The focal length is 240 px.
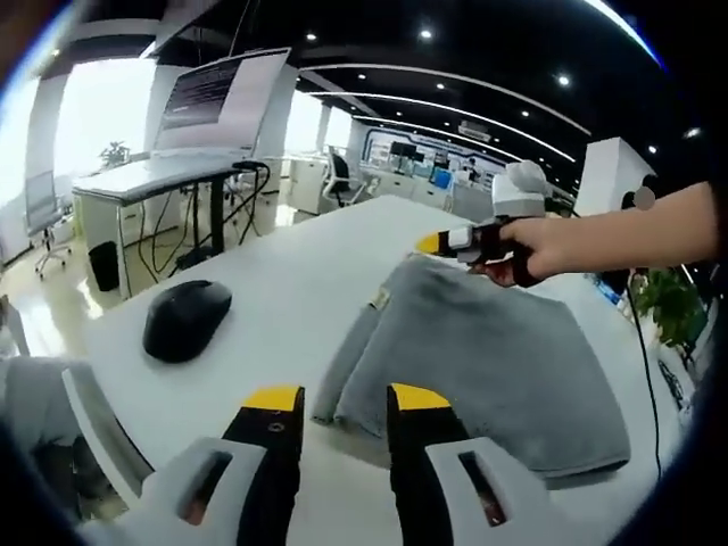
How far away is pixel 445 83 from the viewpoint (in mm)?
3150

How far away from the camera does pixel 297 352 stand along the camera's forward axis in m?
0.183

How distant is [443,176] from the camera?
10.435 ft

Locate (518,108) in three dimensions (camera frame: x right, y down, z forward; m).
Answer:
(3.028, -3.135, 2.863)

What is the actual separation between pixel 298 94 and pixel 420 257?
571.8cm

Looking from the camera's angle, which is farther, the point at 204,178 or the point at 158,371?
the point at 204,178

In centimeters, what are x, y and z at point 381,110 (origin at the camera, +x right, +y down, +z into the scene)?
(71.1, -454.7, 544.1)

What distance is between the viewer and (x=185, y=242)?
6.101 ft

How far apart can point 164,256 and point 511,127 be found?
6306 millimetres

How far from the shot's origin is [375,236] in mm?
482

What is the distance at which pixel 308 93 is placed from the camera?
14.367 feet

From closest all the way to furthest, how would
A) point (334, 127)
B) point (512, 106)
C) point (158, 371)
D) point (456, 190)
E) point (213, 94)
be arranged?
point (158, 371), point (213, 94), point (456, 190), point (512, 106), point (334, 127)

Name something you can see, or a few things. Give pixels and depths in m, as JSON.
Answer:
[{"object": "towel", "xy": [478, 347], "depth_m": 0.224}, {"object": "tabletop", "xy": [297, 296], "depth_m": 0.250}]

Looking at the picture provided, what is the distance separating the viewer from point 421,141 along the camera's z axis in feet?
17.581

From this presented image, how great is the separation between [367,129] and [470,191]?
4.534m

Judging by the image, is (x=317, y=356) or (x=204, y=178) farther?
(x=204, y=178)

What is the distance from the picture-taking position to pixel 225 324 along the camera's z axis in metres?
0.189

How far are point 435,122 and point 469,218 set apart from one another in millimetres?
4882
